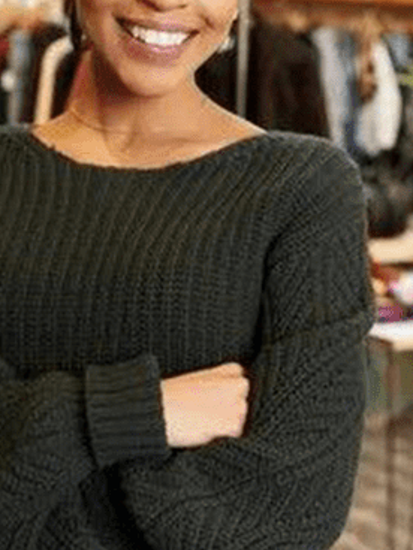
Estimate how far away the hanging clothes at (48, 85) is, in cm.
300.0
